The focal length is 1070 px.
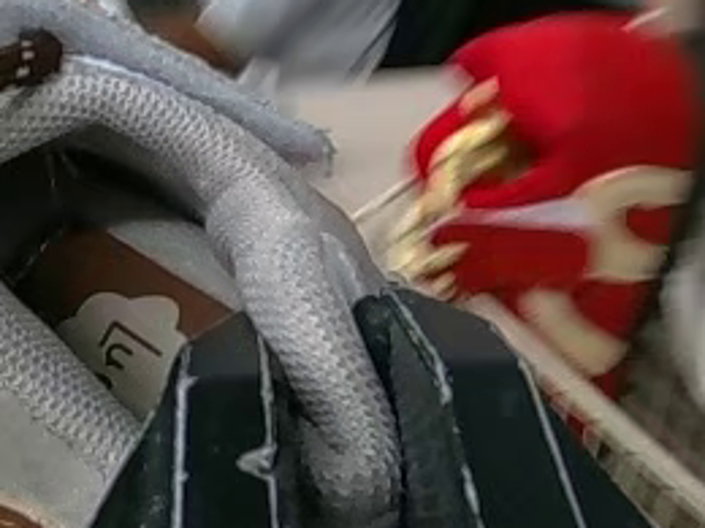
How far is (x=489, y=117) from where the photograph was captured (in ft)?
0.927

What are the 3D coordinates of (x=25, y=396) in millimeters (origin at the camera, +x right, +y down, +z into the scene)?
(-29, 12, 93)

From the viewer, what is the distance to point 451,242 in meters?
0.279

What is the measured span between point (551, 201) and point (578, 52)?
0.038 meters

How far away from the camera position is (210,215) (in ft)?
0.322

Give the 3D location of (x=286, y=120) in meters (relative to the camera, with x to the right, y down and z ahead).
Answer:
(-0.007, -0.015, 0.112)

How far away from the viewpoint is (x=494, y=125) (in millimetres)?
280

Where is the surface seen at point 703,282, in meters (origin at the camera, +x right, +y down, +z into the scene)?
(0.088, 0.005, 0.279)

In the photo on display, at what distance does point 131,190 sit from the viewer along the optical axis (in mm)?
105

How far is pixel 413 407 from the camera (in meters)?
0.080

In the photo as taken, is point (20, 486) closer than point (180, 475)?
No

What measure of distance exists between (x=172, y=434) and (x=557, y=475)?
2.5cm

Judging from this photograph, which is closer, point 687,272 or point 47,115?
point 47,115

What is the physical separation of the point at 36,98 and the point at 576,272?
198 mm

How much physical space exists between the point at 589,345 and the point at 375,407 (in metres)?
0.211

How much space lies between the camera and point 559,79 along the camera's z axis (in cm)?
26.7

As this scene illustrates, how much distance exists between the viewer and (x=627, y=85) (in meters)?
0.264

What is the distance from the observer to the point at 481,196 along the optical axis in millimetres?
276

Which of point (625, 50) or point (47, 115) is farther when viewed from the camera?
point (625, 50)

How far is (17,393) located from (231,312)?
0.021 meters

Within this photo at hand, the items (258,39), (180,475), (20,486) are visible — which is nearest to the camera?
(180,475)

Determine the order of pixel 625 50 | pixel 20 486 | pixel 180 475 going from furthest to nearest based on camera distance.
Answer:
pixel 625 50 > pixel 20 486 > pixel 180 475
